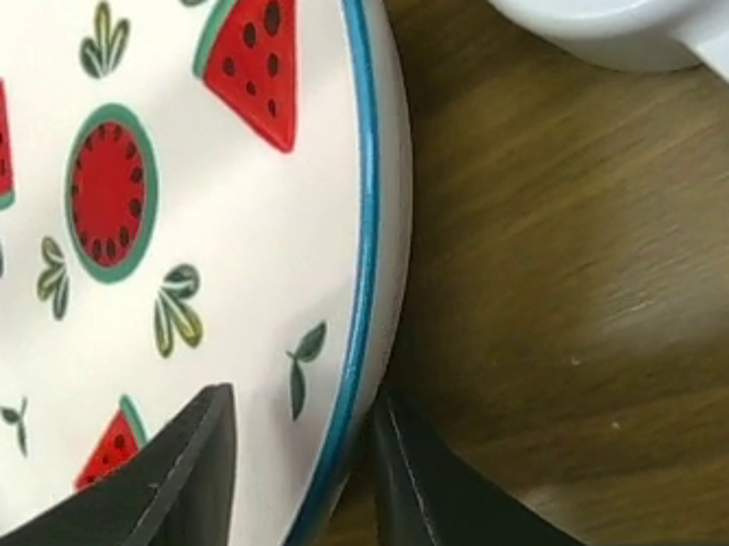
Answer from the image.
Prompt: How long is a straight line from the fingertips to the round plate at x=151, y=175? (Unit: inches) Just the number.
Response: 3.2

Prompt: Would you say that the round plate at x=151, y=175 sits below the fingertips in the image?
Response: no

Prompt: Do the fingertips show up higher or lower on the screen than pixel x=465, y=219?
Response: lower

